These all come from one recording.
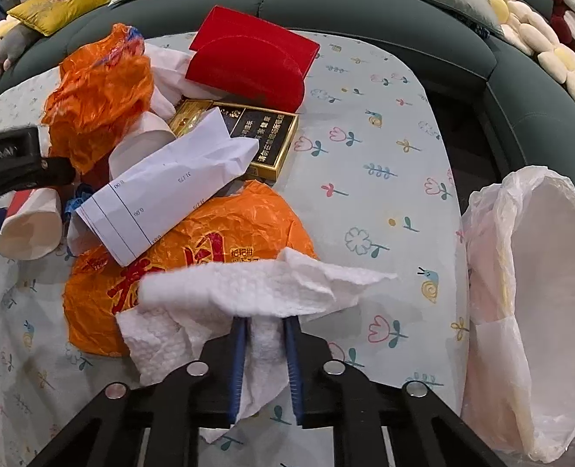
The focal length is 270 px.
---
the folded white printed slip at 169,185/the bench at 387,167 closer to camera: folded white printed slip
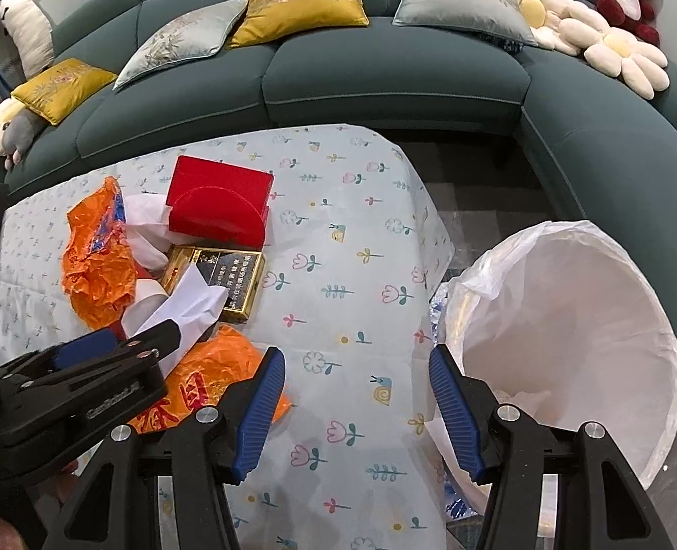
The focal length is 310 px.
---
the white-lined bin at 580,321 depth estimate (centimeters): 26.9
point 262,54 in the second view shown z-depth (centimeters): 69.2
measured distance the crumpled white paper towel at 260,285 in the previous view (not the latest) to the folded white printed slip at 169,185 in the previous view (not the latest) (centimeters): 6.2
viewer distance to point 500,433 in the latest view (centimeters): 6.7
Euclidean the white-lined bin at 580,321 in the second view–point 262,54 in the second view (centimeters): 92.9
